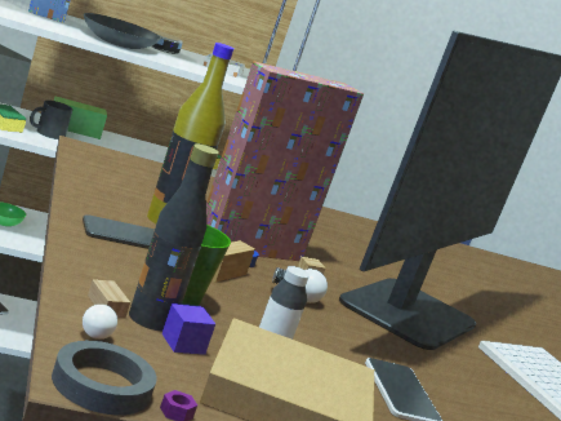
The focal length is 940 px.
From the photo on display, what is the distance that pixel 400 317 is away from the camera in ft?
4.80

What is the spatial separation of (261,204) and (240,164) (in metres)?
0.09

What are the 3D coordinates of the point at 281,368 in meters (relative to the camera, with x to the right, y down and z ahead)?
(0.002, 0.181, 1.079)

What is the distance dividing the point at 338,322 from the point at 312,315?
0.134ft

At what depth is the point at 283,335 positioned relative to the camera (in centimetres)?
120.6

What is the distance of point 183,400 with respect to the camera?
991 mm

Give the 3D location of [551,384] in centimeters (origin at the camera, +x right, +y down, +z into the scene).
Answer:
(39.5, 25.3, 138.8)

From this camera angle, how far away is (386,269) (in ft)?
5.58

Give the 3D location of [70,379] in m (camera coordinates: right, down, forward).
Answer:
(-0.211, 0.169, 0.934)

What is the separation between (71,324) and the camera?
3.583 ft

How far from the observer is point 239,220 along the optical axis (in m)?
1.48

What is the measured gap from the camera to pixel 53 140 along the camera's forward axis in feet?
7.41

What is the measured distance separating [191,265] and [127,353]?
6.39 inches

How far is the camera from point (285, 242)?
5.082 feet

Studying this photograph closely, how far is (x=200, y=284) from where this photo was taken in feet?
4.04
